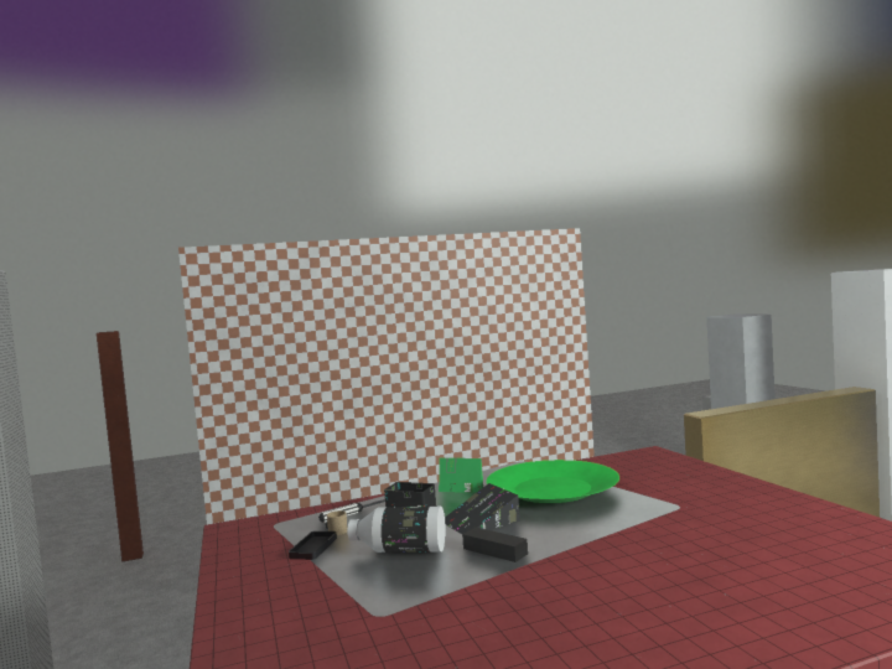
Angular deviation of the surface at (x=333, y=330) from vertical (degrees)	0
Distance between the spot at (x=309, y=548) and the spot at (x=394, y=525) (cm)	15.5
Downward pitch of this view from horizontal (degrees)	4
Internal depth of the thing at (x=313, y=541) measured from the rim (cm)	0.8
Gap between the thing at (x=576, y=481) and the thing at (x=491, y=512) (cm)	1.7
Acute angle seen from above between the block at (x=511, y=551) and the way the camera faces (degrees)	50
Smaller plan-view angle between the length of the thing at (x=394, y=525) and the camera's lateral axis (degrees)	10
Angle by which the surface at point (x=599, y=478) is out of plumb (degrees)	68
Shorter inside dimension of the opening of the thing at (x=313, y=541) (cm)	4.0
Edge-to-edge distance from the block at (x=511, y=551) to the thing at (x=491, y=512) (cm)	2.6
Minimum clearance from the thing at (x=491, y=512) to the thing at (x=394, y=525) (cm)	3.8
